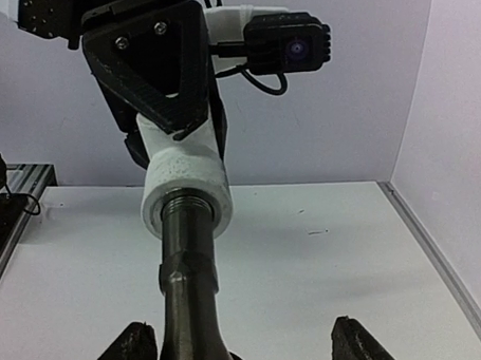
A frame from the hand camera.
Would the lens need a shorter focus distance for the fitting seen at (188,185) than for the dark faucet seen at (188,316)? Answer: No
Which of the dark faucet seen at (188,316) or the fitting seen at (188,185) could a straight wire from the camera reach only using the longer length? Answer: The fitting
